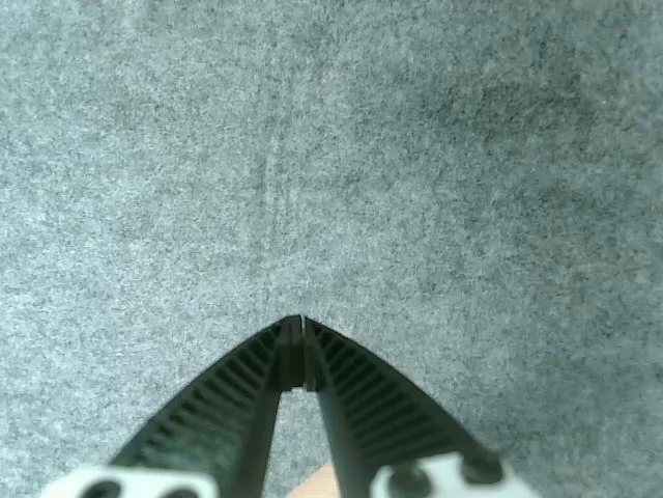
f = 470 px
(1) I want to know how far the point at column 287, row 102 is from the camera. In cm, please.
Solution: 18.9
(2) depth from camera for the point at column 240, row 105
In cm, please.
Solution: 18.9
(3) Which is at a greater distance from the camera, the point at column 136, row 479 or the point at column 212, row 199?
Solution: point at column 212, row 199
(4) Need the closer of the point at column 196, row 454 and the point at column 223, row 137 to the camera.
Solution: point at column 196, row 454
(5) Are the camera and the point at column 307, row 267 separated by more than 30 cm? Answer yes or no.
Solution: no
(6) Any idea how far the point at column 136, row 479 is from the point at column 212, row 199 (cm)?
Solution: 13.0
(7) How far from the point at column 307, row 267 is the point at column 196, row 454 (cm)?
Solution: 12.5
